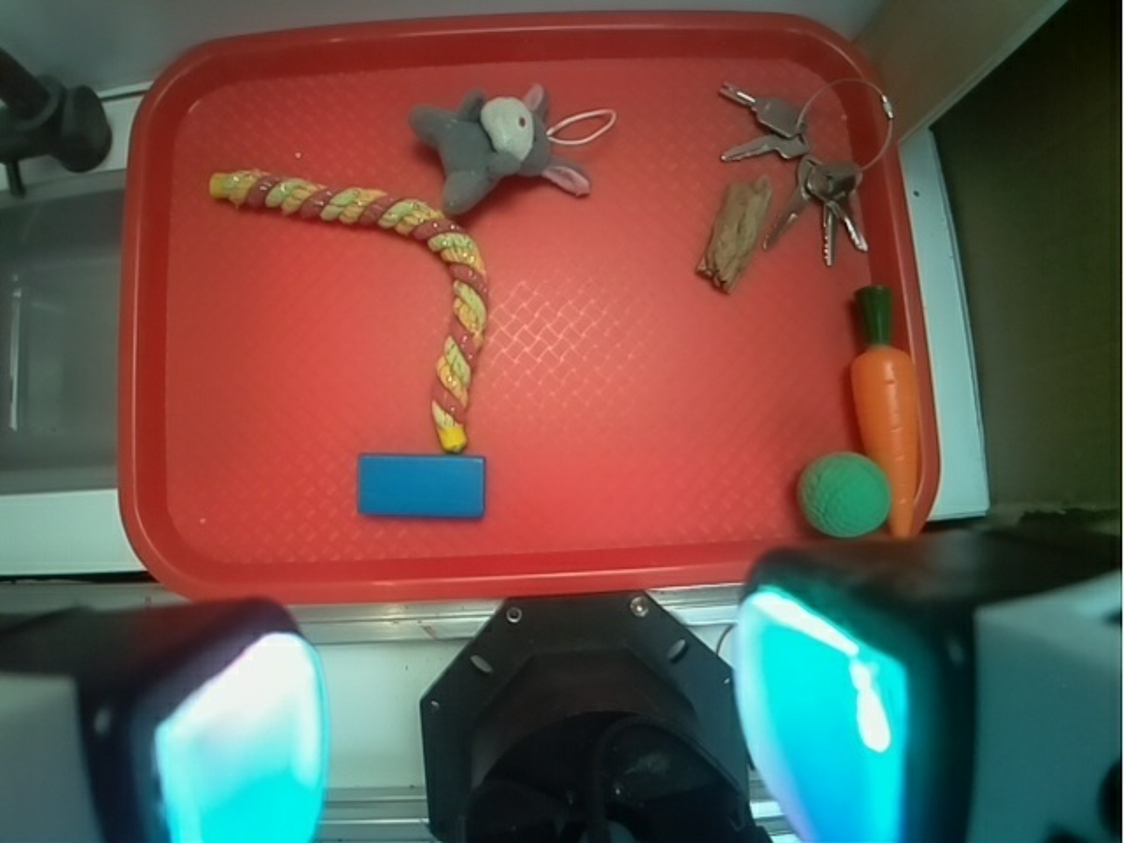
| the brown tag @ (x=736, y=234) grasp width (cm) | 2.3 |
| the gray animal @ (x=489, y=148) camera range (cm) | 28.6 |
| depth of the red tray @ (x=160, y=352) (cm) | 29.7 |
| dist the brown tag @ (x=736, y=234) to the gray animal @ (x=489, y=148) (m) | 0.132 |
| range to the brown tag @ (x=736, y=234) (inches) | 11.4 |
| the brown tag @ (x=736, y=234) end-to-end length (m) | 0.061 |
